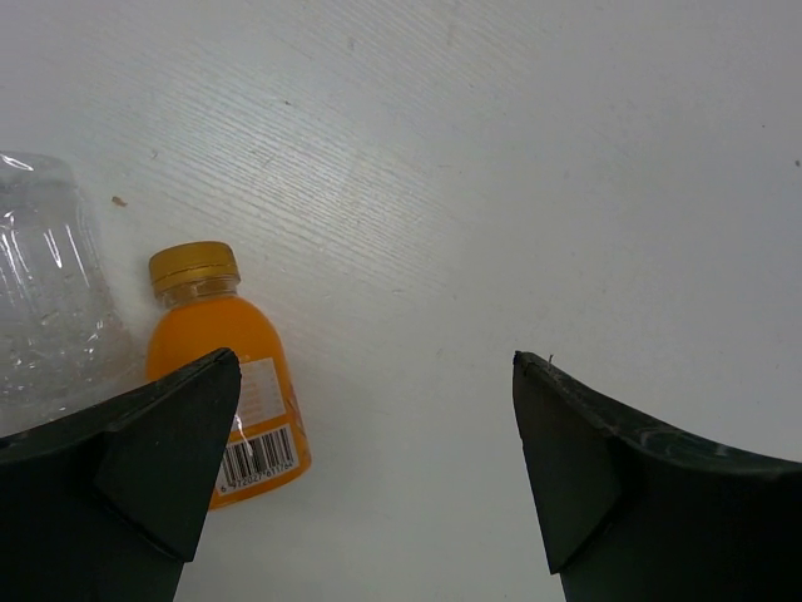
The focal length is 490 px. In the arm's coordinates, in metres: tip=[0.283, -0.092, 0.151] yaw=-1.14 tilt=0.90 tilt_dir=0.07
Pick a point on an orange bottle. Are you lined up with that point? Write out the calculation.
Orange bottle: at (231, 329)
Spot straight below the gripper: (285, 322)
Offset right in the image ≈ -0.034 m
Offset up in the image ≈ 0.003 m
Image right, in the arm's axes = (cos(yaw), sin(yaw)) = (cos(-1.14), sin(-1.14)) = (0.418, -0.909)
Image up, in the arm's axes = (-sin(yaw), cos(yaw)) = (0.909, 0.418)
Move = offset right × image right + offset up × image up = -0.034 × (0.418, -0.909) + 0.003 × (0.909, 0.418) = (-0.011, 0.032) m
Goal = tip + move = (0.283, -0.092) + (-0.011, 0.032) = (0.272, -0.060) m
Distance to move = √((-0.011)² + 0.032²) = 0.034 m
Lined up (within 0.02 m)? 0.034 ≥ 0.02, so no
